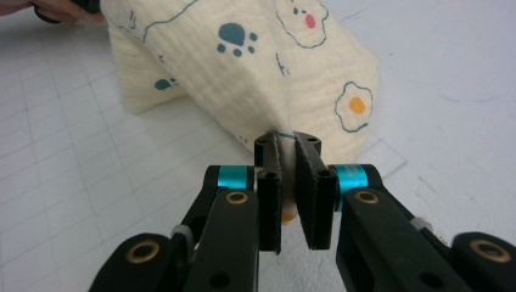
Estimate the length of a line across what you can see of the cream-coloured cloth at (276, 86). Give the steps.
True size ≈ 17.2 cm
Endpoints: (121, 86), (377, 86)
Size in pixels = 377 - 121 = 256 px
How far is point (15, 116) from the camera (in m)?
0.199
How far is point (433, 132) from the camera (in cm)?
16.7
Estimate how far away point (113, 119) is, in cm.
19.0
